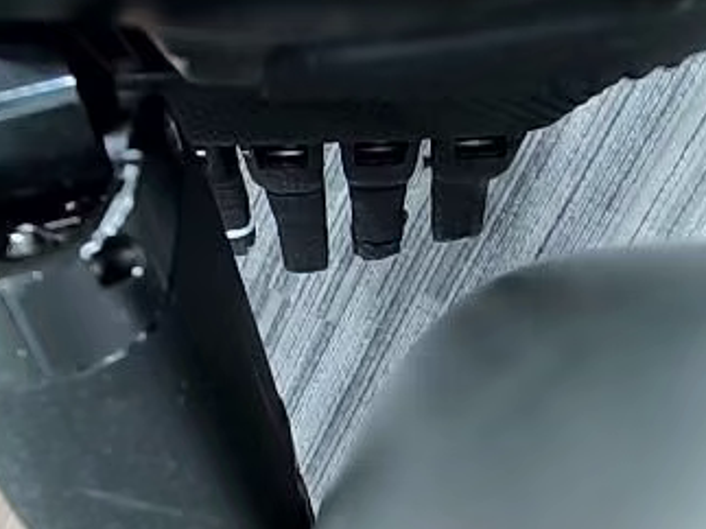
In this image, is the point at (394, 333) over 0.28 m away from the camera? Yep
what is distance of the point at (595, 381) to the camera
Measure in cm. Approximately 8.7 cm.
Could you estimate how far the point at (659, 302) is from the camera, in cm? I'd say 9.3 cm.
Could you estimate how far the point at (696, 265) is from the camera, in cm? 9.9 cm or so.
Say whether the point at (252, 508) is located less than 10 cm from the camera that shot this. Yep
